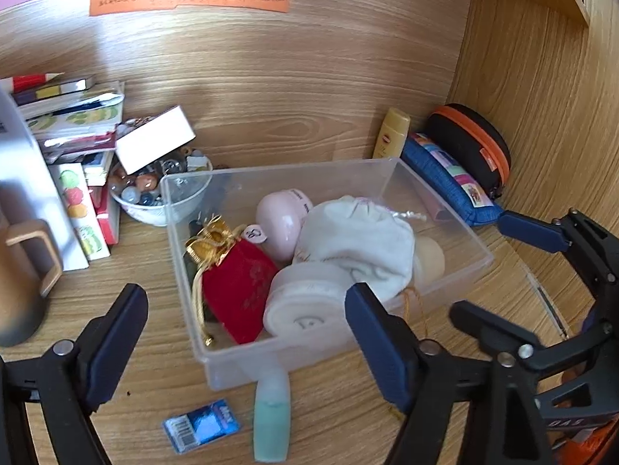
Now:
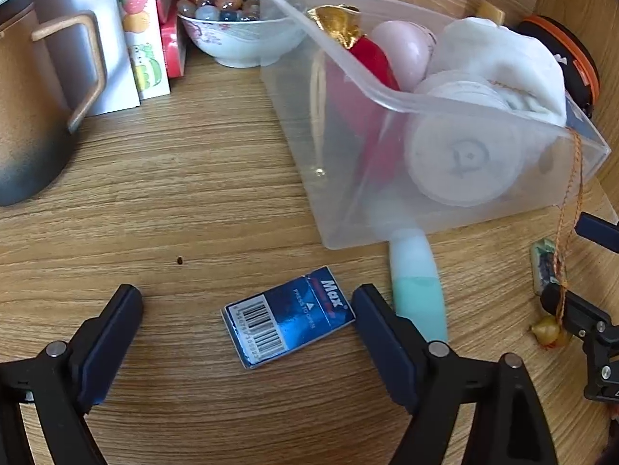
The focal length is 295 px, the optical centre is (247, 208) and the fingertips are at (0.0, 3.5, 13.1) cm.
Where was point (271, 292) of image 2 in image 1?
[190, 413]
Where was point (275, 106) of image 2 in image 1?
[180, 285]
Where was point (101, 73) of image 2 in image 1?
[58, 260]
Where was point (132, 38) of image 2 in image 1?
[76, 222]
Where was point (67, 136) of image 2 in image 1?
[41, 300]
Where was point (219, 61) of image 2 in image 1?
[146, 223]
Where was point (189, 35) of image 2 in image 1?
[120, 205]
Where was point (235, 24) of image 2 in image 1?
[151, 208]
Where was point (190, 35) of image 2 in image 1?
[121, 206]
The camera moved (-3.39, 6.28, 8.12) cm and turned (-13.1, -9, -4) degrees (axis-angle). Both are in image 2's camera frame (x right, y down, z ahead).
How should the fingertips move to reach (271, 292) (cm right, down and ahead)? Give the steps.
Same point in image 1: (190, 413)
Lens distortion: too large to triangulate
Depth by eye ≈ 11.4 cm
Right of the camera = (x - centre x) * depth / focal length = (271 - 247) * 11.4 / 295 = 0.9 cm
Down from the camera = (y - centre y) * depth / focal length = (292 - 208) * 11.4 / 295 = 3.2 cm
Offset = (right, down, depth) - fingertips = (0.9, 3.2, 11.4) - (0.0, 3.5, 13.1) = (0.9, -0.3, -1.7) cm
Would the fingertips close on that exact spot? yes
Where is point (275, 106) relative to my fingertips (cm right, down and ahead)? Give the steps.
Same point in image 1: (180, 285)
Lens distortion: small
With the camera's turn undone = (180, 285) rotated by (13.1, 9, 4) degrees = (226, 212)
Shift in y = 212 - 106 = 106 px
Pixels from centre = 212 - 208 = 4 px
Depth = (focal length * move down - pixels from centre * move ahead) / shift = (295 * 6.28 - 4 * 8.12) / 106 = (1852.6 - 32.48) / 106 = 1820.12 / 106 = 17.2 cm
Right of the camera ≈ 1.7 cm
Down from the camera ≈ -6.3 cm
Offset = (right, down, depth) - fingertips = (1.7, -6.3, 17.2) - (0.0, 3.5, 13.1) = (1.7, -9.8, 4.1) cm
Would the fingertips close on that exact spot? no
